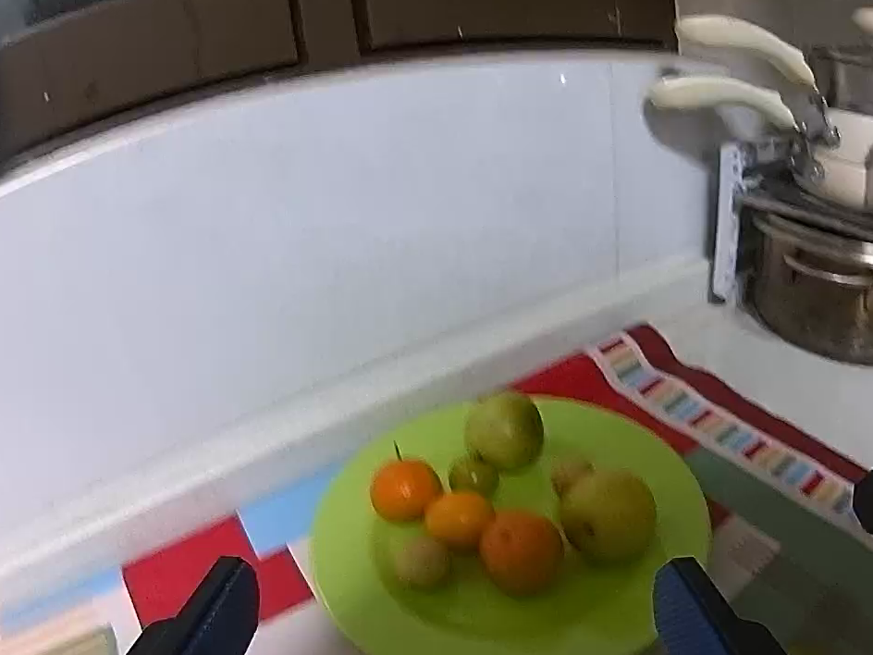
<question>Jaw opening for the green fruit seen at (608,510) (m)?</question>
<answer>0.048 metres</answer>
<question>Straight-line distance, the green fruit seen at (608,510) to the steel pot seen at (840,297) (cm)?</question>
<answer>31.3 centimetres</answer>
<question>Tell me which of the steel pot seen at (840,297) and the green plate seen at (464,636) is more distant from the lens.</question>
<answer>The steel pot</answer>
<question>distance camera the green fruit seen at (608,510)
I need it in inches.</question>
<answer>10.4 inches</answer>
